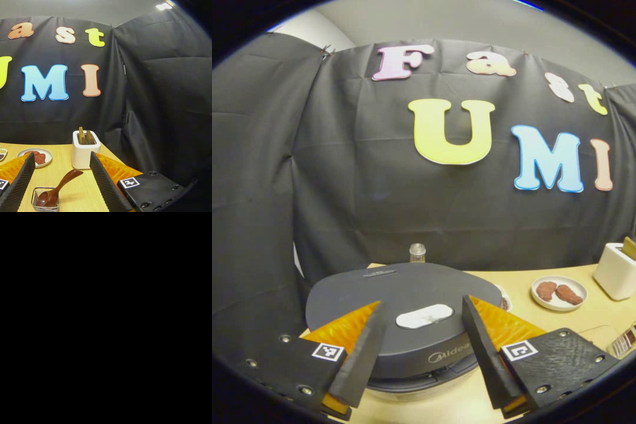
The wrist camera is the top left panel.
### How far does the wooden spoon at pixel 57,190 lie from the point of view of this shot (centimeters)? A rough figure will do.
The distance from the camera to the wooden spoon at pixel 57,190 is 20 centimeters.

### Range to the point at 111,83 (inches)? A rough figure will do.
From the viewpoint of this photo, the point at 111,83 is 41 inches away.

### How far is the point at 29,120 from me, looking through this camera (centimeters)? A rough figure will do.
Seen from the camera, the point at 29,120 lies at a depth of 69 centimeters.

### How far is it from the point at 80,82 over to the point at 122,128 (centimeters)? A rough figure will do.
The distance from the point at 80,82 to the point at 122,128 is 60 centimeters.

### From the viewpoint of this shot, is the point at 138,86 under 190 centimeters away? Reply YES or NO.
YES

